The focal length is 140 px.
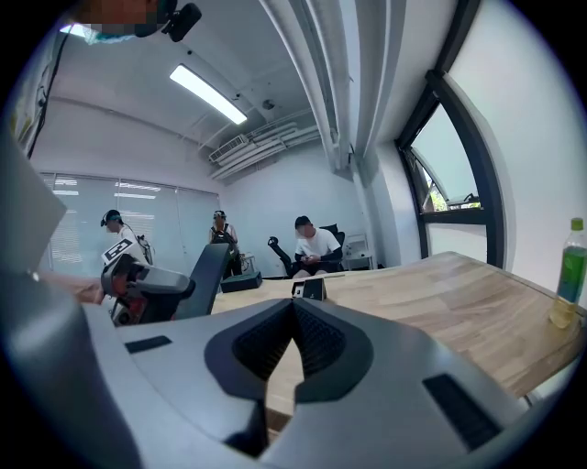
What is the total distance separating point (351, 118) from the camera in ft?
3.627

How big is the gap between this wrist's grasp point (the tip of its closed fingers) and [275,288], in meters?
0.680

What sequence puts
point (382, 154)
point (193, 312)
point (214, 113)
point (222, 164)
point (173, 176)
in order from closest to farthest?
1. point (193, 312)
2. point (382, 154)
3. point (214, 113)
4. point (173, 176)
5. point (222, 164)

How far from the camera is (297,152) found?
267.6cm

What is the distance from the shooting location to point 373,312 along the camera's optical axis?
339 mm

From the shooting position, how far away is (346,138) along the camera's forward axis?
138.3 centimetres

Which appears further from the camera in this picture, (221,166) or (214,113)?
(221,166)

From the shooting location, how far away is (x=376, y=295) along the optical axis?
42.3 centimetres

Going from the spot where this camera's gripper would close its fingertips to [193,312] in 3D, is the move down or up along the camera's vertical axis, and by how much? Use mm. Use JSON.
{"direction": "down", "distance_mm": 45}

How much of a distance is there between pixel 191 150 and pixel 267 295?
11.693 feet

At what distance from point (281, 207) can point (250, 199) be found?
0.809 metres

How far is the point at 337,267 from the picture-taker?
1.425 metres

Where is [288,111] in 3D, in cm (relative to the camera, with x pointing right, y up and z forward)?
(-8.8, 234.2, 218.7)

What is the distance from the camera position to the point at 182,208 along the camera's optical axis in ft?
7.476

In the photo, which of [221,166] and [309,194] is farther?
[221,166]

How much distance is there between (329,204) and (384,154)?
1.384 m

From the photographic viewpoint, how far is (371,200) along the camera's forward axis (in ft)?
6.630

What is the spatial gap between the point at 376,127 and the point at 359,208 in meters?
1.495

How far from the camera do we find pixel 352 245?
234.4 centimetres

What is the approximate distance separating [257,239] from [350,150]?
8.337 ft

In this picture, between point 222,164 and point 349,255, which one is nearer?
point 349,255

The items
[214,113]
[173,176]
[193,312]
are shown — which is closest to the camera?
[193,312]

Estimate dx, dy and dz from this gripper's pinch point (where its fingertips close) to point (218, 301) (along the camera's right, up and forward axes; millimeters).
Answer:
(-395, -326, 549)

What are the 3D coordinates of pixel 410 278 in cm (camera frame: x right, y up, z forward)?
(47.5, -18.6, 44.9)

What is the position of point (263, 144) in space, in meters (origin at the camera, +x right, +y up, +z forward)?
(-0.564, 1.695, 2.386)

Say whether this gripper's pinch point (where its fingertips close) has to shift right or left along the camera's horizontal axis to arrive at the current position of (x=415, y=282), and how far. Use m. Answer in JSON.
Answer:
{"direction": "right", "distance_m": 0.465}

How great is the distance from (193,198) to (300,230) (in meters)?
2.512
